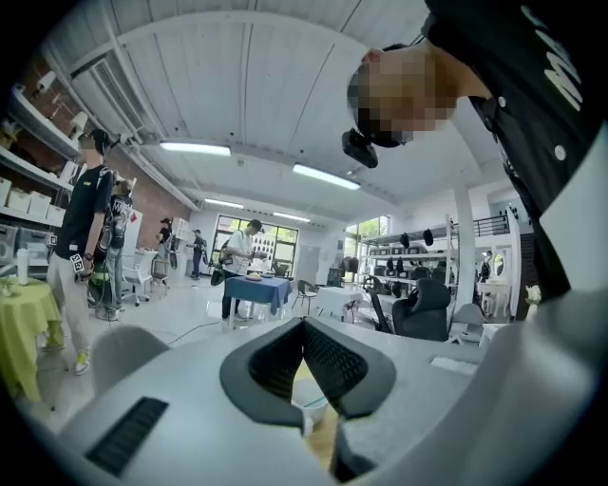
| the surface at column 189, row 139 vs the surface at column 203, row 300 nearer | The surface at column 189, row 139. |
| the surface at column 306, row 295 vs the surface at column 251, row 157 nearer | The surface at column 251, row 157. |
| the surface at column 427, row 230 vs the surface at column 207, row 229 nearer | The surface at column 427, row 230. |
